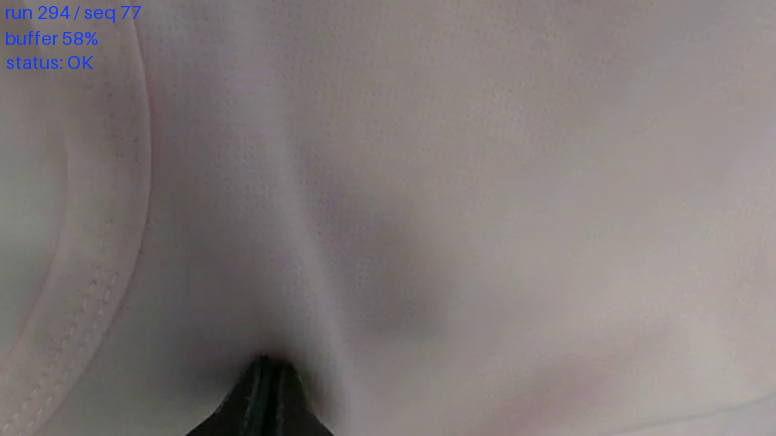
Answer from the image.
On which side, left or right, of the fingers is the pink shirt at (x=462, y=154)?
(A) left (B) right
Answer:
(B)
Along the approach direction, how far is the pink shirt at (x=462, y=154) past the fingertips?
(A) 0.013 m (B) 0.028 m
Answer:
(B)
